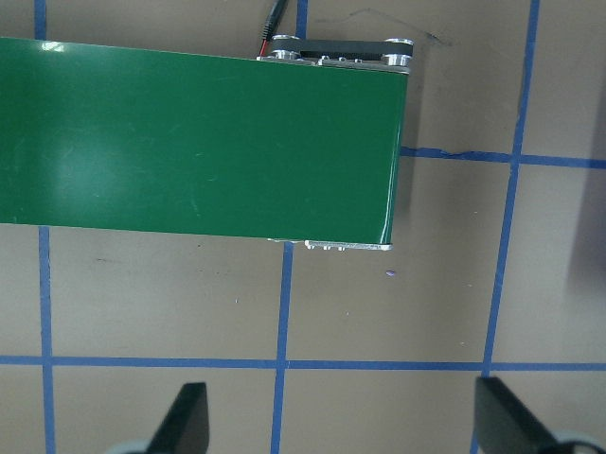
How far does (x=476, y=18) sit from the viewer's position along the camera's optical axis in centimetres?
43.5

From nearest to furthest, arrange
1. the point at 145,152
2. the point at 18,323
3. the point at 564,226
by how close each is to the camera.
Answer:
1. the point at 145,152
2. the point at 18,323
3. the point at 564,226

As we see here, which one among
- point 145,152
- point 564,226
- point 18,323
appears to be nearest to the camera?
point 145,152

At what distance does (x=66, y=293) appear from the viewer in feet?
1.455

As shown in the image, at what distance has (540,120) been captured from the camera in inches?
18.11

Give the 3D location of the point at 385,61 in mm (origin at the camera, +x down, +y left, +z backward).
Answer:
(-140, -67, -369)

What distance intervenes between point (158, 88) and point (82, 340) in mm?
275

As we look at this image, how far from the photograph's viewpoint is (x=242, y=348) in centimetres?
47.2

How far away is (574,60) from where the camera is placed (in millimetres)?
452

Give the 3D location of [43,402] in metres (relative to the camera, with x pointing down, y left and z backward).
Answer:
(0.187, 0.279, -0.461)

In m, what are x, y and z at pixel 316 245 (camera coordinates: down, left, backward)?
(0.017, -0.009, -0.391)

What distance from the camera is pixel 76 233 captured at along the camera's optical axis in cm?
43.4

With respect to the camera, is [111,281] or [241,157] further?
[111,281]

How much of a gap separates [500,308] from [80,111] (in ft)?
1.524

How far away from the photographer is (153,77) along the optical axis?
0.354 m

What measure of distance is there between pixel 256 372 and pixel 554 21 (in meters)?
0.481

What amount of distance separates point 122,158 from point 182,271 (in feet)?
0.454

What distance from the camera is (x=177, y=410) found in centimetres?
12.4

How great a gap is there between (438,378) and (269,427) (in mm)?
200

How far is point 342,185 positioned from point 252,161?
8.0cm

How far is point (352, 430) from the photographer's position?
0.502 m

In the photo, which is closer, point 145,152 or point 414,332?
point 145,152

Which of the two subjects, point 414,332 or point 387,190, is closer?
point 387,190
